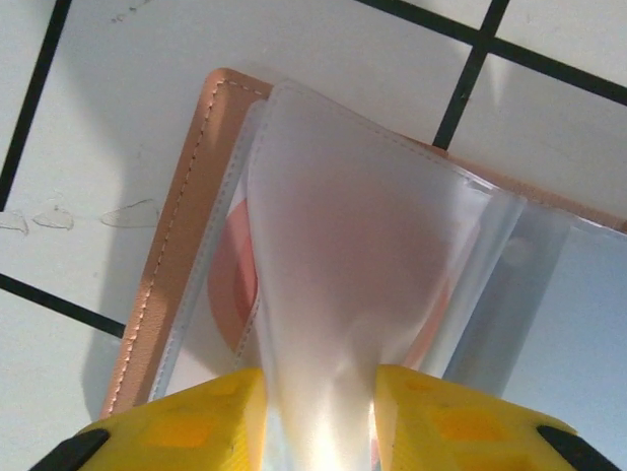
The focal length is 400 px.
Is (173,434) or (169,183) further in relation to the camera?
(169,183)

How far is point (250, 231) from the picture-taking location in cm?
9.8

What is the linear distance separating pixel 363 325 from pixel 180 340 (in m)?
0.047

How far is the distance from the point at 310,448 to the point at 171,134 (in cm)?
8.6

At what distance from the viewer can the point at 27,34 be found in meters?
0.100

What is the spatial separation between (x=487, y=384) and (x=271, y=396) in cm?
5.3

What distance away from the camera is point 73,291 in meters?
0.103

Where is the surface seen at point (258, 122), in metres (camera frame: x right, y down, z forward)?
(-0.013, -0.027, 0.097)

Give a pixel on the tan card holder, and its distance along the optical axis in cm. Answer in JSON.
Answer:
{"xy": [173, 226], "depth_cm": 10.0}

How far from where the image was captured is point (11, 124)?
0.332 feet

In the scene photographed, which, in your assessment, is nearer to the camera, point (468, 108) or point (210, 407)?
point (210, 407)

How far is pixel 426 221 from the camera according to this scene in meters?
0.094

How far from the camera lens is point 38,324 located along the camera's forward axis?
0.104m

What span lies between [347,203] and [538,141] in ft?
0.158

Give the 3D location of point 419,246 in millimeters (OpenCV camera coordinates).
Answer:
(25, 3, 94)

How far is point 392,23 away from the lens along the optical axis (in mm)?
96

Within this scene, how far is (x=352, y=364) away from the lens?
0.322ft

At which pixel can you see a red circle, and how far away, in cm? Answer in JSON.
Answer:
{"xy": [227, 287], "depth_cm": 9.9}
